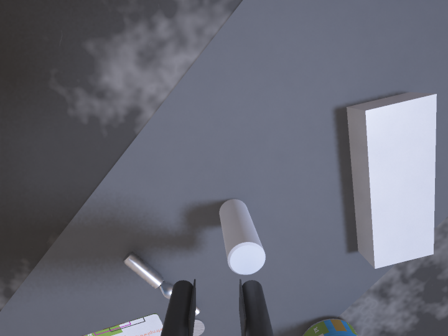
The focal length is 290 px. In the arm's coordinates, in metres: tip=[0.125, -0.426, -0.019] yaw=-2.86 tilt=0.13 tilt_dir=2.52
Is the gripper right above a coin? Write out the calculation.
Coin: at (199, 327)
Going straight down, the gripper lands at: (211, 233)
Offset right in the image ~ -0.011 m
Offset up in the image ~ -0.089 m
Image right, in the arm's axes = (cos(yaw), sin(yaw)) = (cos(-2.86), sin(-2.86)) = (-0.961, -0.278)
Image up, in the arm's axes = (-sin(yaw), cos(yaw)) = (0.278, -0.961)
Move = offset right * image right + offset up * image up = -0.011 * (-0.961, -0.278) + (-0.089) * (0.278, -0.961) = (-0.014, 0.089) m
Goal = tip + move = (0.125, -0.426) + (-0.014, 0.089) = (0.111, -0.337) m
Length of the move = sqrt((-0.014)**2 + 0.089**2) = 0.090 m
Lined up (within 0.02 m)? 0.090 >= 0.02, so no
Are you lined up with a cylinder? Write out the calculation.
Cylinder: at (240, 238)
Going straight down, the gripper lands at: (211, 233)
Offset right in the image ~ 0.014 m
Offset up in the image ~ 0.029 m
Image right, in the arm's axes = (cos(yaw), sin(yaw)) = (cos(-2.86), sin(-2.86)) = (-0.961, -0.278)
Image up, in the arm's axes = (-sin(yaw), cos(yaw)) = (0.278, -0.961)
Move = offset right * image right + offset up * image up = 0.014 * (-0.961, -0.278) + 0.029 * (0.278, -0.961) = (-0.005, -0.032) m
Goal = tip + move = (0.125, -0.426) + (-0.005, -0.032) = (0.120, -0.458) m
Length of the move = sqrt((-0.005)**2 + (-0.032)**2) = 0.032 m
Lined up (within 0.02 m)? 0.032 >= 0.02, so no
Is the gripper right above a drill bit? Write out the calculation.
Drill bit: at (149, 275)
Going straight down, the gripper lands at: (211, 233)
Offset right in the image ~ -0.048 m
Offset up in the image ~ -0.028 m
Image right, in the arm's axes = (cos(yaw), sin(yaw)) = (cos(-2.86), sin(-2.86)) = (-0.961, -0.278)
Image up, in the arm's axes = (-sin(yaw), cos(yaw)) = (0.278, -0.961)
Move = offset right * image right + offset up * image up = -0.048 * (-0.961, -0.278) + (-0.028) * (0.278, -0.961) = (0.038, 0.040) m
Goal = tip + move = (0.125, -0.426) + (0.038, 0.040) = (0.163, -0.386) m
Length of the move = sqrt(0.038**2 + 0.040**2) = 0.055 m
Lined up (within 0.02 m)? 0.055 >= 0.02, so no
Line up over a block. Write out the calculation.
Block: at (393, 177)
Going straight down, the gripper lands at: (211, 233)
Offset right in the image ~ 0.124 m
Offset up in the image ~ 0.054 m
Image right, in the arm's axes = (cos(yaw), sin(yaw)) = (cos(-2.86), sin(-2.86)) = (-0.961, -0.278)
Image up, in the arm's axes = (-sin(yaw), cos(yaw)) = (0.278, -0.961)
Move = offset right * image right + offset up * image up = 0.124 * (-0.961, -0.278) + 0.054 * (0.278, -0.961) = (-0.104, -0.086) m
Goal = tip + move = (0.125, -0.426) + (-0.104, -0.086) = (0.021, -0.512) m
Length of the move = sqrt((-0.104)**2 + (-0.086)**2) = 0.135 m
Lined up already (within 0.02 m)? 0.135 >= 0.02, so no
